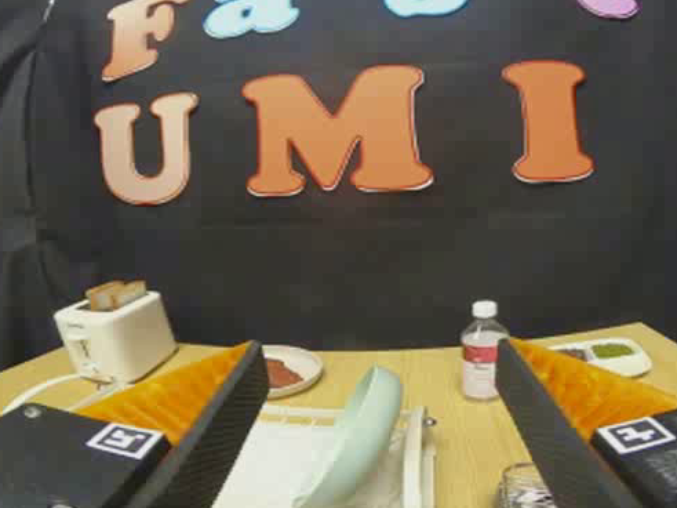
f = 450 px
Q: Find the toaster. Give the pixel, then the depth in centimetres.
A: x=115, y=334, 66.0cm
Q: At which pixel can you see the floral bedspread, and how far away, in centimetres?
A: Can't see any floral bedspread.
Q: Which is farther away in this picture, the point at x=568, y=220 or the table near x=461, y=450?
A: The point at x=568, y=220.
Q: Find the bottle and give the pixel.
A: x=481, y=351
